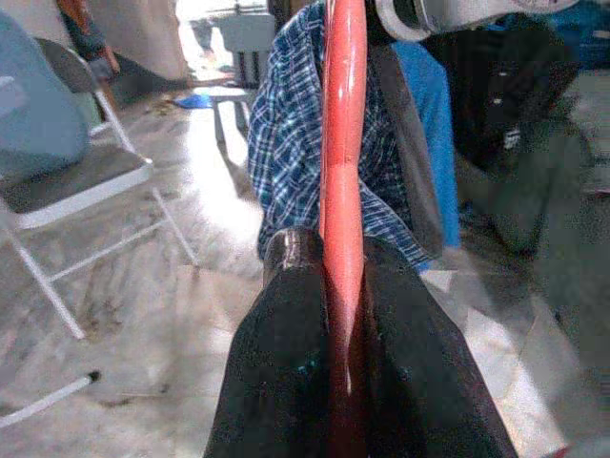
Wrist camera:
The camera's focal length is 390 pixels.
- Estimate how far from the lens the pink bar at column 343, row 143 is. Reply in plain English.
- Maybe 87 millimetres.
- Distance from camera: which is greater, the surface at column 158, row 363 or the surface at column 219, row 280? Reply in plain English.
- Farther: the surface at column 219, row 280
- Who's farther from the camera here, the surface at column 10, row 319 or the surface at column 553, row 123? Reply in plain English.
- Farther: the surface at column 10, row 319
- What's the as-the-crow-flies distance from the surface at column 10, row 319 to the pink bar at column 343, row 143? Reply in plain English.
- I'd say 1450 millimetres.
